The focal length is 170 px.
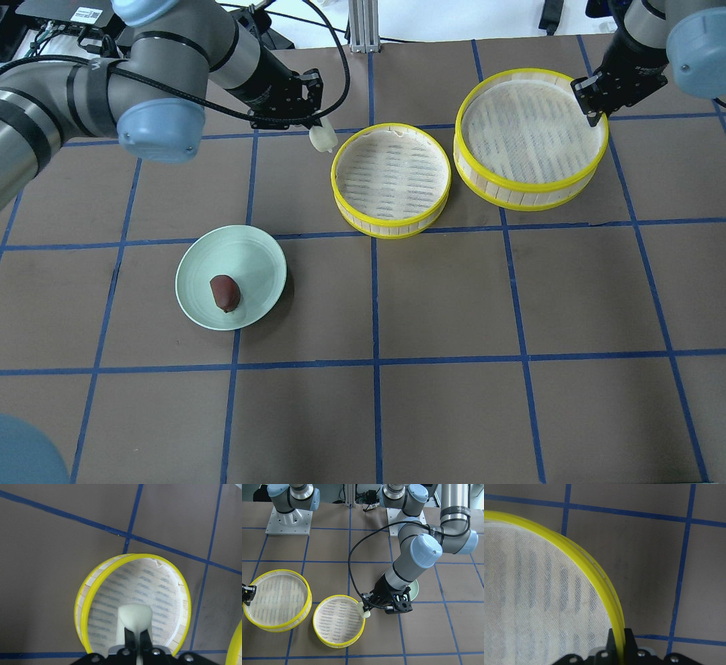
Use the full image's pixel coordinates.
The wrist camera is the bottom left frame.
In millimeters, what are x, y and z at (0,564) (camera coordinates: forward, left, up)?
(260, 182, 14)

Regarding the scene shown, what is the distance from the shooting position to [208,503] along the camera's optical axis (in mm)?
448

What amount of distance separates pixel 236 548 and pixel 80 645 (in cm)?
49.9

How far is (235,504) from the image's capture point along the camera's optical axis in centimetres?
49.6

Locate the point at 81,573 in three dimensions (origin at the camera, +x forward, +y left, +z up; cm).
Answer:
(31.4, 7.4, 0.0)

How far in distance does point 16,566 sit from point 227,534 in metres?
0.519

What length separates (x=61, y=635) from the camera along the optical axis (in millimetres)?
305

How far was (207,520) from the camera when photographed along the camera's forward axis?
450 millimetres

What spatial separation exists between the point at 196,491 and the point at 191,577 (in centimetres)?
21.2

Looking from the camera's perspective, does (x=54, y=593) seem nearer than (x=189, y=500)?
Yes

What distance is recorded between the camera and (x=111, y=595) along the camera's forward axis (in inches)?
12.33

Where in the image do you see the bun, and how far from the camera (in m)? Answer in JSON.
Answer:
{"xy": [135, 617], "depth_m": 0.153}

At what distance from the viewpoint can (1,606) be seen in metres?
0.263

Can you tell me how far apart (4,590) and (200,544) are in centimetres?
42.9

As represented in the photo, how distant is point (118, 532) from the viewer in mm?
341

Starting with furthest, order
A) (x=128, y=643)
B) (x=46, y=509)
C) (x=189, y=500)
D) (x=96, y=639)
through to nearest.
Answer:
(x=189, y=500) > (x=96, y=639) > (x=46, y=509) > (x=128, y=643)

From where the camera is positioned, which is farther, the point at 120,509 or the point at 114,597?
the point at 120,509

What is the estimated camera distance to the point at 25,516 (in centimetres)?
27.0
